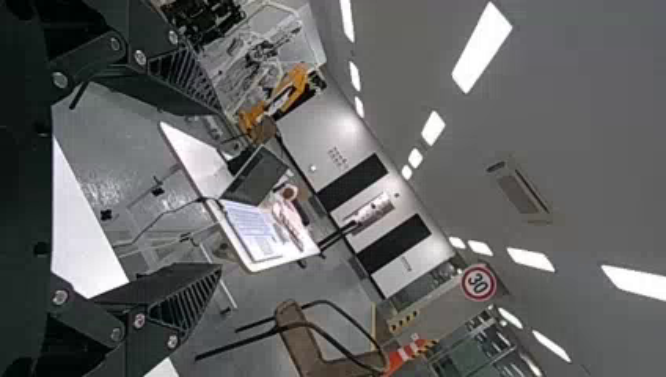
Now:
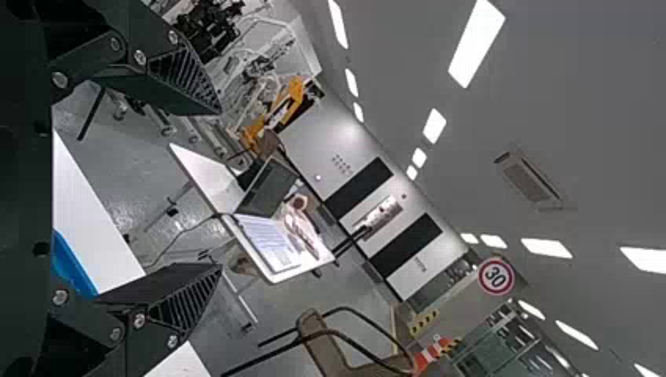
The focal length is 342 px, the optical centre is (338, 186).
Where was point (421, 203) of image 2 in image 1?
[413, 203]
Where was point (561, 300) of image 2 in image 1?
[541, 312]
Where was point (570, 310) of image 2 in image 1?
[549, 321]
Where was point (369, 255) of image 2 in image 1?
[357, 250]
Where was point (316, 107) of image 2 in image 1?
[317, 98]
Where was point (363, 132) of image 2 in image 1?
[362, 127]
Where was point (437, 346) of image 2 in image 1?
[414, 346]
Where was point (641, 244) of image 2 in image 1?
[623, 264]
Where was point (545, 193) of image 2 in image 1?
[535, 206]
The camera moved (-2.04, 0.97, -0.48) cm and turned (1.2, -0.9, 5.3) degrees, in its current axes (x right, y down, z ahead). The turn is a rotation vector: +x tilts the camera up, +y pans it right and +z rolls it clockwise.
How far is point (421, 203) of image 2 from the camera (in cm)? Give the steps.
Match in image 1: (413, 203)
Lens distortion: small
Without the rotation = (413, 203) rotated by (-1.2, 0.9, -5.3) degrees = (420, 203)
Parallax in x = 420 - 421 = -1 px, too small to triangulate
Depth by eye: about 875.3 cm
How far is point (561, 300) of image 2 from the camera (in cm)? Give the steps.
Match in image 1: (541, 312)
Lens distortion: small
Without the rotation = (541, 312) rotated by (-1.2, 0.9, -5.3) degrees = (561, 302)
Parallax in y = 302 - 300 = 2 px, too small to triangulate
Depth by eye: about 608.5 cm
